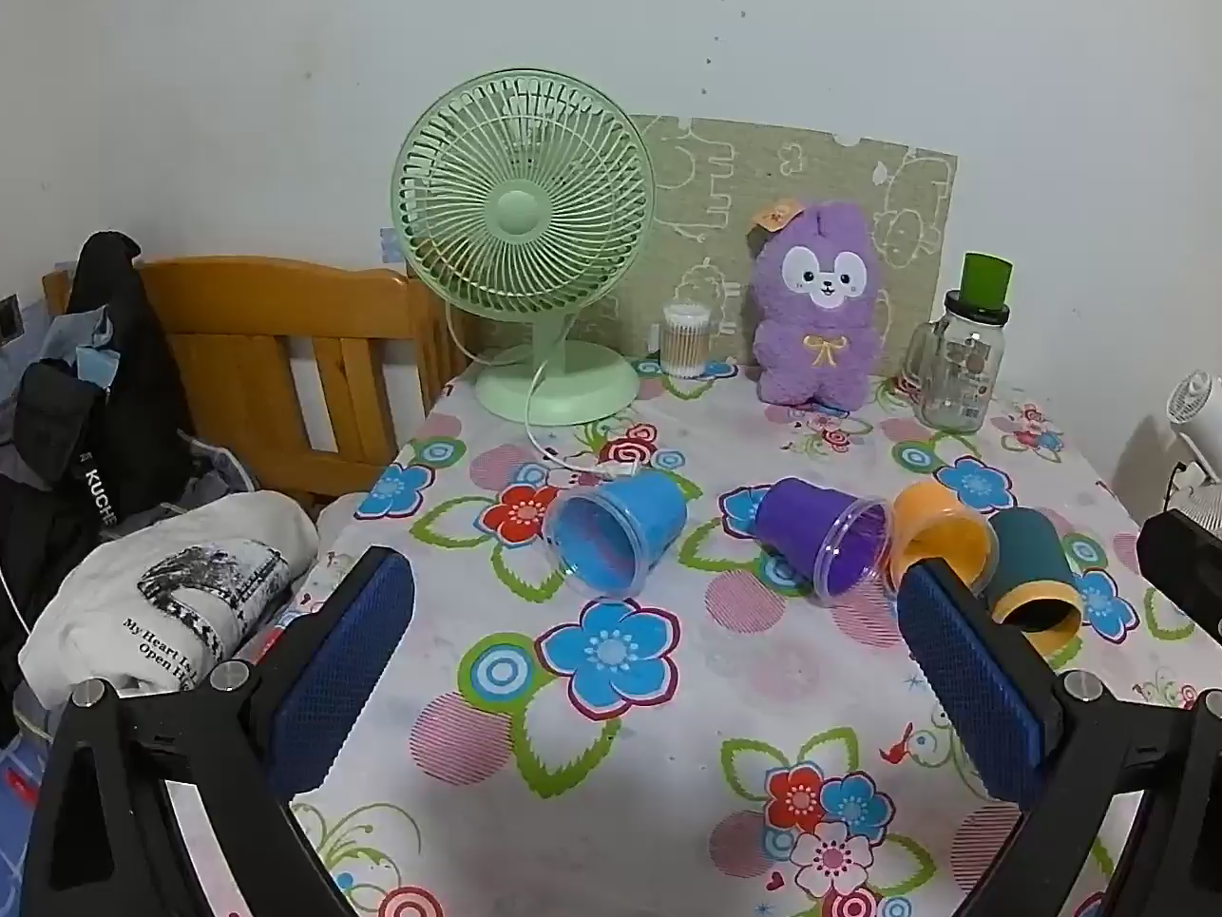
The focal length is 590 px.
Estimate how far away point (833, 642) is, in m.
0.333
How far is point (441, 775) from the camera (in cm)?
23.8
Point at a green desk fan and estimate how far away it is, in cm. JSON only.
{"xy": [522, 182], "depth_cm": 42.2}
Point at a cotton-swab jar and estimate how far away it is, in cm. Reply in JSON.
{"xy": [685, 319], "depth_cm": 64.9}
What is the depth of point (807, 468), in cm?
51.4
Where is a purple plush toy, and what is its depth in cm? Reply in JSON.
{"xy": [817, 345], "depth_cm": 58.6}
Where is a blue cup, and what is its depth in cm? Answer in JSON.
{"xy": [648, 508], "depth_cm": 36.7}
